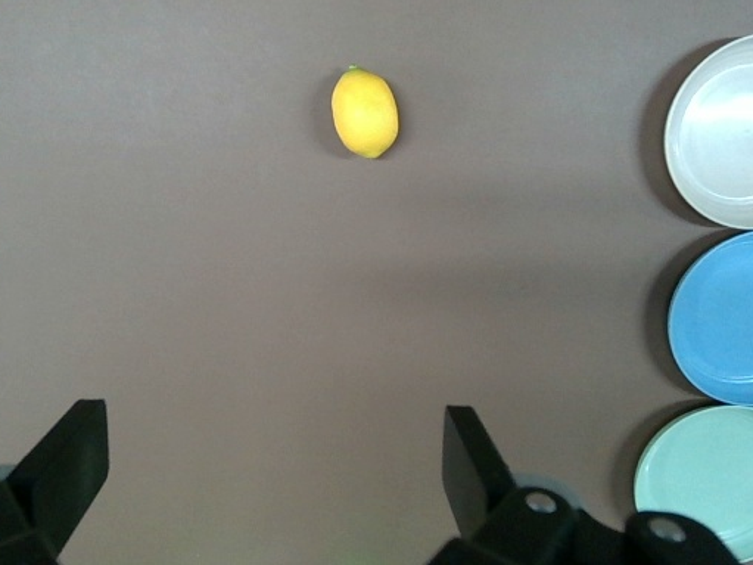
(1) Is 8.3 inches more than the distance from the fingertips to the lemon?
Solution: no
